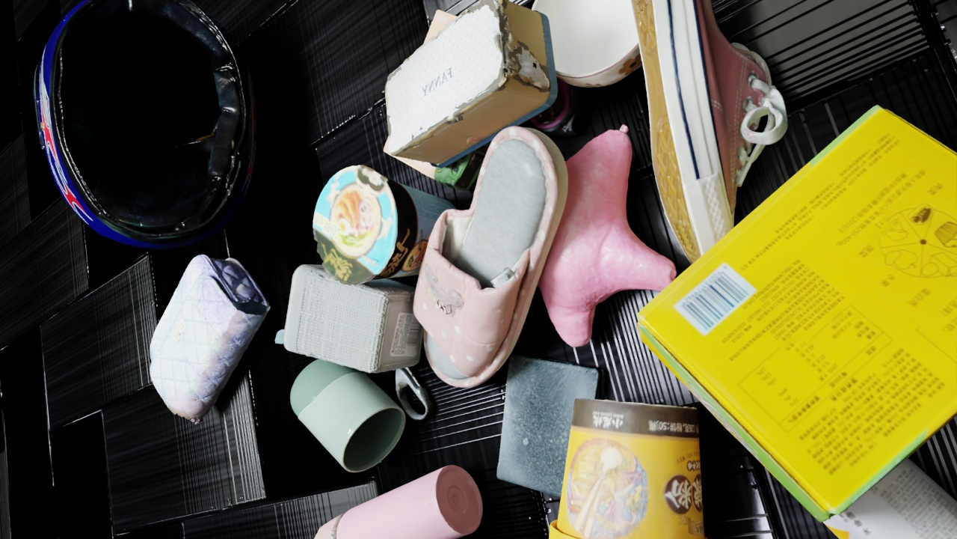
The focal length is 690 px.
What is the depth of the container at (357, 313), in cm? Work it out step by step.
Opposite edges: (287, 305), (422, 341)
Real size across the line of sight ≈ 14.0 cm
Apparent size = √((422 − 287)² + (341 − 305)²) = 140 px
Distance = focal length × real size ÷ apparent size = 690 × 14.0 ÷ 140 = 69.0 cm
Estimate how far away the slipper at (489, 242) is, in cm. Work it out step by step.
Opposite edges: (532, 128), (443, 381)
Real size across the line of sight ≈ 22.8 cm
Apparent size = √((532 − 443)² + (381 − 128)²) = 268 px
Distance = focal length × real size ÷ apparent size = 690 × 22.8 ÷ 268 = 58.7 cm
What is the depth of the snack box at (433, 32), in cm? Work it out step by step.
Opposite edges: (440, 9), (416, 171)
Real size across the line of sight ≈ 16.8 cm
Apparent size = √((440 − 416)² + (171 − 9)²) = 164 px
Distance = focal length × real size ÷ apparent size = 690 × 16.8 ÷ 164 = 70.7 cm
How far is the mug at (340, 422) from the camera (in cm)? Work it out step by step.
Opposite edges: (303, 368), (389, 454)
Real size across the line of sight ≈ 13.0 cm
Apparent size = √((389 − 303)² + (454 − 368)²) = 122 px
Distance = focal length × real size ÷ apparent size = 690 × 13.0 ÷ 122 = 73.5 cm
